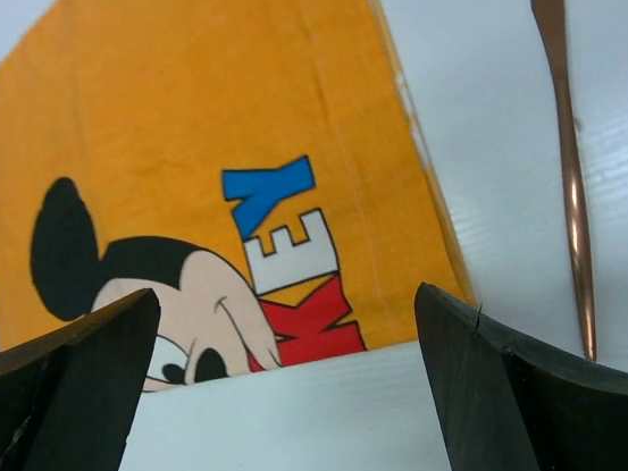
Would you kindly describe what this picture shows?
An orange cloth with a Mickey Mouse design lies on a pale surface beside a thin copper-coloured utensil, with two dark gripper fingers at the bottom of the view.
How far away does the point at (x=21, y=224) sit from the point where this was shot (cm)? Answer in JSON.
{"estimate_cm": 50.4}
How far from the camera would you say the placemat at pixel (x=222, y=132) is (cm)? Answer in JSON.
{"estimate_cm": 34.0}
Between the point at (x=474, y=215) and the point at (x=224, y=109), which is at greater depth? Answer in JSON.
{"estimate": "point at (x=224, y=109)"}
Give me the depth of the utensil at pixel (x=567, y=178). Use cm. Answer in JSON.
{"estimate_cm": 22.3}
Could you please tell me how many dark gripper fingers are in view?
Two
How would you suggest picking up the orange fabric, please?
Pinch an edge and lift gently
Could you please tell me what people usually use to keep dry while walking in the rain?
An umbrella
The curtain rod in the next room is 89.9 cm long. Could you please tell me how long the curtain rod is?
89.9 cm
